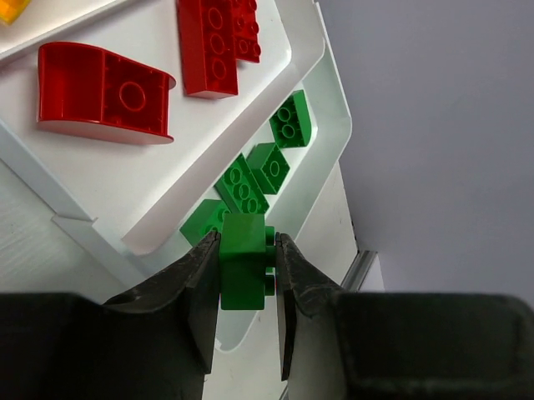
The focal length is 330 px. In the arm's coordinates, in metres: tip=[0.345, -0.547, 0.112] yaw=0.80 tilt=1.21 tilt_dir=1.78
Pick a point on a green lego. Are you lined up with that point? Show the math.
Green lego: at (244, 268)
Going straight down, the gripper lands at: (169, 233)
Offset right in the image: about -0.012 m (measured in the arm's xy plane; from this camera angle, the point appears right of the landing spot)
Offset up in the image: about -0.010 m
Image right, in the arm's axes = (cos(yaw), sin(yaw)) = (cos(0.80), sin(0.80)) = (0.697, 0.717)
Image up, in the arm's axes = (-sin(yaw), cos(yaw)) = (-0.717, 0.697)
Move = offset right * image right + offset up * image up = -0.012 * (0.697, 0.717) + (-0.010) * (-0.717, 0.697) = (-0.001, -0.016) m
New position = tip + move = (0.345, -0.547) + (-0.001, -0.016) = (0.344, -0.563) m
Distance to move = sqrt((-0.001)^2 + (-0.016)^2) = 0.016 m
Lined up (within 0.02 m)? 0.016 < 0.02, so yes
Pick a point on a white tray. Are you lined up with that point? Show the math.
White tray: at (313, 50)
Going straight down, the gripper lands at: (169, 233)
Offset right in the image: about 0.162 m
Offset up in the image: about 0.163 m
Image right, in the arm's axes = (cos(yaw), sin(yaw)) = (cos(0.80), sin(0.80)) = (0.697, 0.717)
Image up, in the arm's axes = (-sin(yaw), cos(yaw)) = (-0.717, 0.697)
Move = offset right * image right + offset up * image up = 0.162 * (0.697, 0.717) + 0.163 * (-0.717, 0.697) = (-0.004, 0.230) m
New position = tip + move = (0.345, -0.547) + (-0.004, 0.230) = (0.341, -0.317) m
Distance to move = sqrt((-0.004)^2 + 0.230^2) = 0.230 m
Lined up (within 0.02 m)? 0.230 >= 0.02, so no
